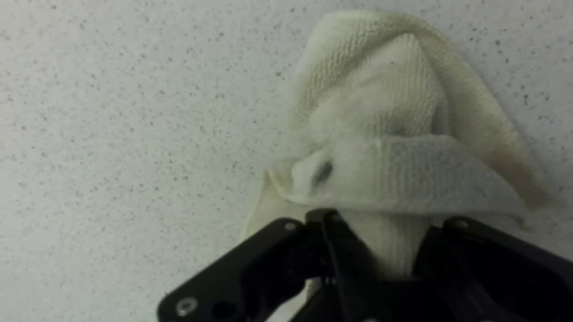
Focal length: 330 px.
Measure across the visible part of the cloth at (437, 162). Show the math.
Actual size ≈ 14.3 cm
Opposite edges: (289, 115), (551, 198)
Apparent size = √((551 - 289)² + (198 - 115)²) = 275 px
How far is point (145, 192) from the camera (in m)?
0.205
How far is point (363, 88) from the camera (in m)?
0.147
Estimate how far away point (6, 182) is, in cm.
21.6
